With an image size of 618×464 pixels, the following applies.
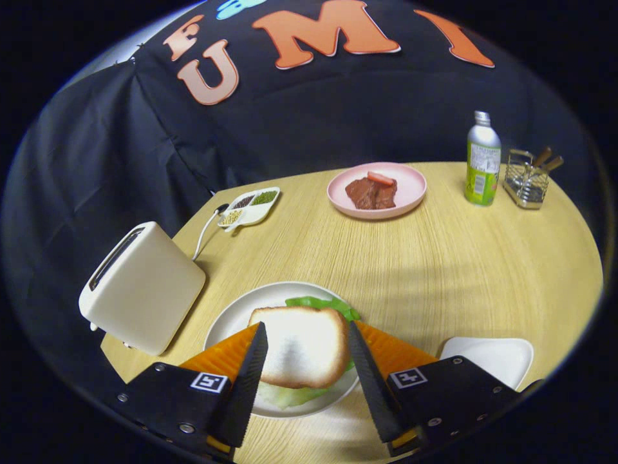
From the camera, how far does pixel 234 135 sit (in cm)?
71.1

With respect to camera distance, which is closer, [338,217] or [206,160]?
[338,217]

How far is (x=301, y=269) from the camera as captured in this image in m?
0.326

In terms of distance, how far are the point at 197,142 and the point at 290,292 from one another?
3.047 feet

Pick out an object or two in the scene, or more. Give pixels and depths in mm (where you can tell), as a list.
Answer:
- pale wooden counter (467, 270): 217 mm
- empty white square tray (493, 357)
- round white plate (239, 316): 255 mm

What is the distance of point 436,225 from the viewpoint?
0.974 feet

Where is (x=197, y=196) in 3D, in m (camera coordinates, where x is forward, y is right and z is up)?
(0.976, -0.573, 0.218)

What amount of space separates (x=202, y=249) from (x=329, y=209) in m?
0.329

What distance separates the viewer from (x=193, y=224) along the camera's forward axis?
626 mm

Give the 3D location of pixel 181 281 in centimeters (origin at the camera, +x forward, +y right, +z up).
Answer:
(30.0, -21.5, -9.4)

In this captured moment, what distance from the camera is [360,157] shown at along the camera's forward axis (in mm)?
601

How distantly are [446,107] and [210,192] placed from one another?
110.6cm

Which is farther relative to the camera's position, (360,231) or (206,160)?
(206,160)

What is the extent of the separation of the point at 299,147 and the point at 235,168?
34.9cm

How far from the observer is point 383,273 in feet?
0.882

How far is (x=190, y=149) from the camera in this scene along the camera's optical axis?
0.841 meters

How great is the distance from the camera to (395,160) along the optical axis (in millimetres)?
556

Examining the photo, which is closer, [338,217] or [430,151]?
[338,217]
